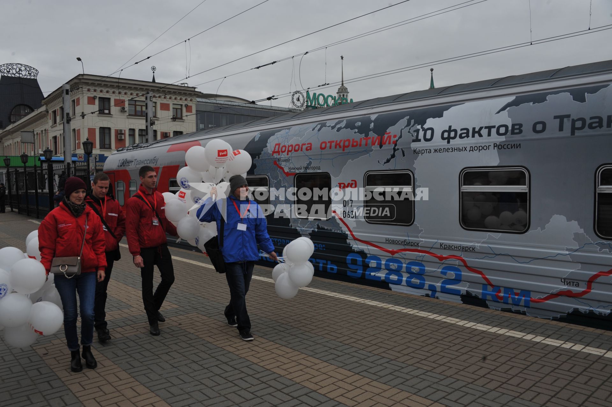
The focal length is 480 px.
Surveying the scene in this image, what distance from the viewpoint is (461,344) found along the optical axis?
17.2 ft

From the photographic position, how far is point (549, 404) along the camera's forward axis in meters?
3.83

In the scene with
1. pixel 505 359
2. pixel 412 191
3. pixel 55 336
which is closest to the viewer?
pixel 505 359

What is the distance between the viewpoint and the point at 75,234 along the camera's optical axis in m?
4.54

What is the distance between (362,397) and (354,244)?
4.25 meters

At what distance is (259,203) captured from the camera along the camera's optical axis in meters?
10.3

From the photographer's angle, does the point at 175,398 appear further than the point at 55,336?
No

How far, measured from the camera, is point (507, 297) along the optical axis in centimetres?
615

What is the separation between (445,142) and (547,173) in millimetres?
1462

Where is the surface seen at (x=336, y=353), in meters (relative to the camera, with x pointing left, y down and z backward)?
(-0.32, 1.57, -5.04)

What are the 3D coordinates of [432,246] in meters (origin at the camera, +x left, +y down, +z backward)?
(-1.82, 0.62, -6.93)

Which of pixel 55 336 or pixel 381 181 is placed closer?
pixel 55 336

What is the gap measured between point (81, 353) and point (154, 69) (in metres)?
34.8

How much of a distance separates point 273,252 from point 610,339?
3812 mm

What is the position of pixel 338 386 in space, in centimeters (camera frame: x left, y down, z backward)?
(-28, 161, -423)

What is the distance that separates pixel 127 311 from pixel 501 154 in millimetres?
5476

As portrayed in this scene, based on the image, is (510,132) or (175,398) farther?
(510,132)

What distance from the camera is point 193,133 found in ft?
45.4

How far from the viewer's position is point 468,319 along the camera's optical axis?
6047 millimetres

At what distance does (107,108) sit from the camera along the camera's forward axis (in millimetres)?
44938

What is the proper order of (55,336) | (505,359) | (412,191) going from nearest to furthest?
(505,359) < (55,336) < (412,191)

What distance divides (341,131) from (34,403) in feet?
19.9

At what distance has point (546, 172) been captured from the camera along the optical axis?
575 centimetres
